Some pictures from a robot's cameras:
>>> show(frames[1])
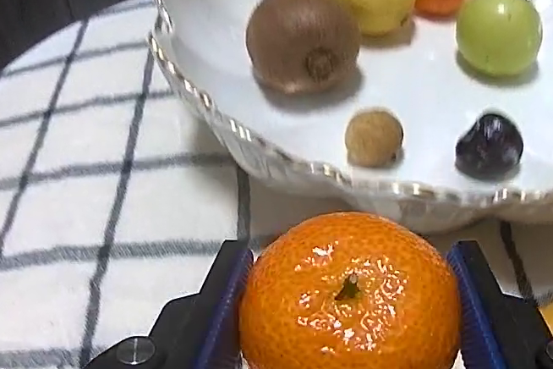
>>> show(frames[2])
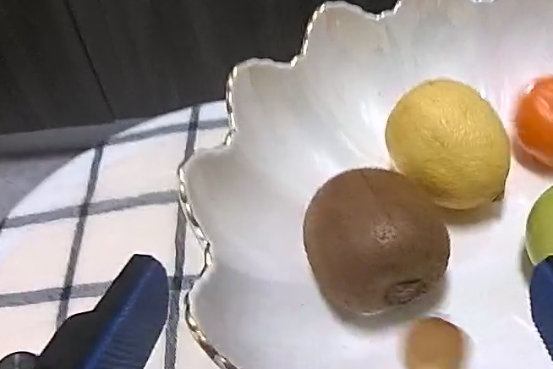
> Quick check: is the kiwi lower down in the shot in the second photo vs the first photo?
yes
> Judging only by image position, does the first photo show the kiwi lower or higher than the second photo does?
higher
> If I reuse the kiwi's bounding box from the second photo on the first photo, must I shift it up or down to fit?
up
